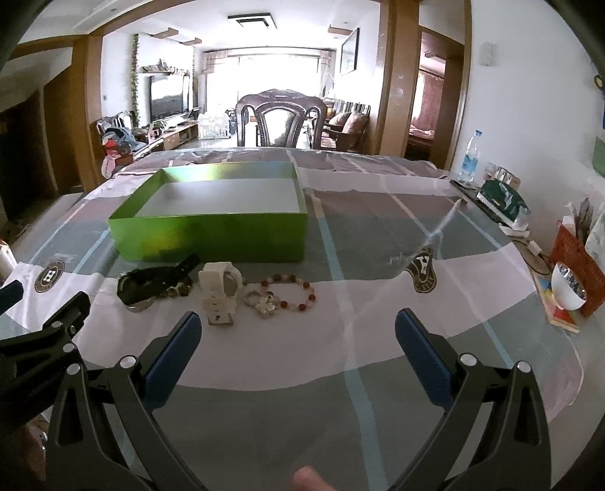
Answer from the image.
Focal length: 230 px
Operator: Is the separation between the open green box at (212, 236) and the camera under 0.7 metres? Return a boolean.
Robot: true
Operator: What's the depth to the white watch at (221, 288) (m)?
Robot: 0.189 metres
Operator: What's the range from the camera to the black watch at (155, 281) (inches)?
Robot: 8.9 inches
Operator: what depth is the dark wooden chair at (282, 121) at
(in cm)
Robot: 102.8 centimetres
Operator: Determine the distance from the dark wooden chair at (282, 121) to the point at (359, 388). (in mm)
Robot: 1135 millimetres
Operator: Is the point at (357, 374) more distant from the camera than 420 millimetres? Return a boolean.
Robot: false
